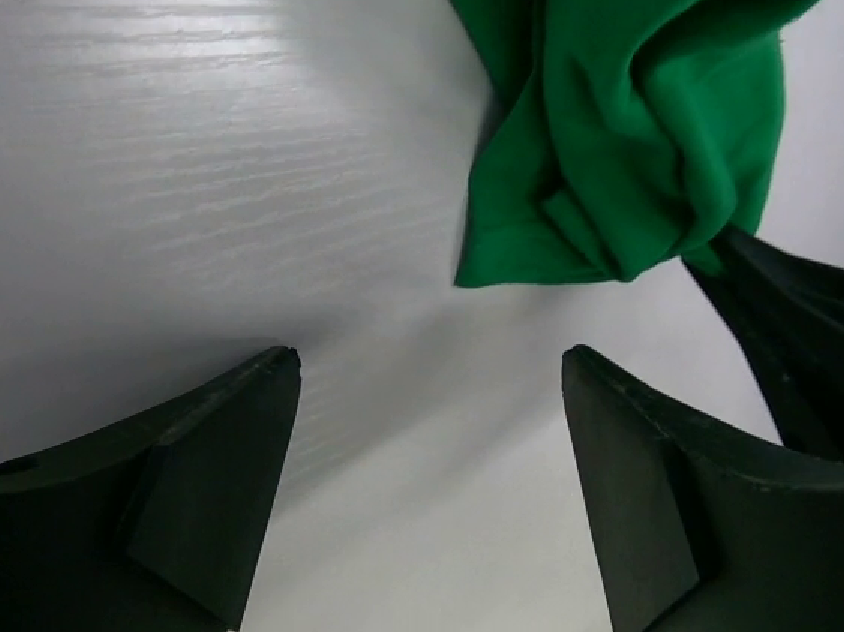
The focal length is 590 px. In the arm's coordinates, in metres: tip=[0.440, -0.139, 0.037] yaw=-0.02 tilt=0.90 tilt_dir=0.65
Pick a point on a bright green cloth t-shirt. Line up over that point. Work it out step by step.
Bright green cloth t-shirt: pixel (622, 30)
Spot straight below the gripper: (363, 320)
Gap right in the picture ≈ 0.050 m
Gap up in the picture ≈ 0.075 m
Picture right, in the arm's axes = (cos(yaw), sin(yaw)) = (cos(-0.02), sin(-0.02)) = (1.000, -0.020)
Picture up, in the arm's axes = (-sin(yaw), cos(yaw)) = (0.020, 1.000)
Move = gap right · picture right + gap up · picture up = 0.050 · (1.000, -0.020) + 0.075 · (0.020, 1.000) = (0.052, 0.074) m
Target = tip + move = (0.440, -0.139) + (0.052, 0.074) = (0.492, -0.065) m
Length of the move = √(0.052² + 0.074²) = 0.090 m
Lined up before moving (within 0.02 m)? 0.090 ≥ 0.02, so no
